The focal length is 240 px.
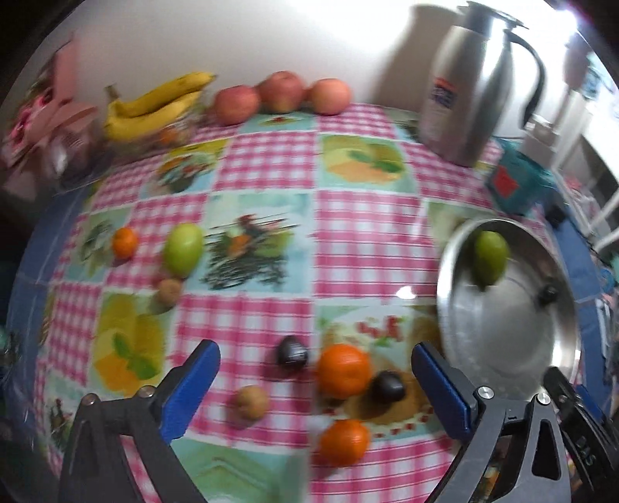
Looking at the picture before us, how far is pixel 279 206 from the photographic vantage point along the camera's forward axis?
0.786 feet

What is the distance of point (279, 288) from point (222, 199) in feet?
0.421

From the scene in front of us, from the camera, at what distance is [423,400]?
0.159 m

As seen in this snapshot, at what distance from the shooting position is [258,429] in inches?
5.92

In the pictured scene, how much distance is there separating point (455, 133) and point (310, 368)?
0.345 m

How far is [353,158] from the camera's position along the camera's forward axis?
0.894ft

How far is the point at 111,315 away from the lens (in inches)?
7.25

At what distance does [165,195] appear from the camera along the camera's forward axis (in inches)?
9.88

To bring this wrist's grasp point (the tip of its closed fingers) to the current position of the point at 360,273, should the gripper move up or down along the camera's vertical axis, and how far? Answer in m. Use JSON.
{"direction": "up", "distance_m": 0.034}

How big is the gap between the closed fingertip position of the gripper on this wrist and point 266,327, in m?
0.069

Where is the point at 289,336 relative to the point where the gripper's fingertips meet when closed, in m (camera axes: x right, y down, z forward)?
(-0.017, 0.012, 0.040)

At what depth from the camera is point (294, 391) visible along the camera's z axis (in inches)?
6.50

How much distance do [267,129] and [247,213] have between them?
0.169 meters

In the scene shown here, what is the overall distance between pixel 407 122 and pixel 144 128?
0.440 metres

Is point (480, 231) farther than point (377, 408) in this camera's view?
Yes

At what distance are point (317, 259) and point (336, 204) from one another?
68 mm

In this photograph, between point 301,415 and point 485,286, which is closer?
point 301,415

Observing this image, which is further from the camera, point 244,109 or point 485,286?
point 244,109

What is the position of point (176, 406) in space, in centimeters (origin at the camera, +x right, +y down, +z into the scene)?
(-4.9, 4.8, 6.5)

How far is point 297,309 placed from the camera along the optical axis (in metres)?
0.194

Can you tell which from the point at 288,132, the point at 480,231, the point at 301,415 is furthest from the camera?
the point at 288,132

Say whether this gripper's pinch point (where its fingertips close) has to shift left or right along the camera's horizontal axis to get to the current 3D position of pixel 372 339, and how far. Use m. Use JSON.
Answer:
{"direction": "right", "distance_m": 0.048}

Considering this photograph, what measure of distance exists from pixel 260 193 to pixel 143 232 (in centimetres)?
15.2

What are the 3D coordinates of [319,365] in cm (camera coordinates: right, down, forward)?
(0.4, 6.2, 15.0)

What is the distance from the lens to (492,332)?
181mm

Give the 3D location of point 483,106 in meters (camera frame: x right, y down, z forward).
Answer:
(0.225, -0.220, 0.196)

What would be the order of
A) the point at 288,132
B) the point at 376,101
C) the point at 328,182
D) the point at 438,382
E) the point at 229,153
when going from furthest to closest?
the point at 376,101, the point at 288,132, the point at 229,153, the point at 328,182, the point at 438,382
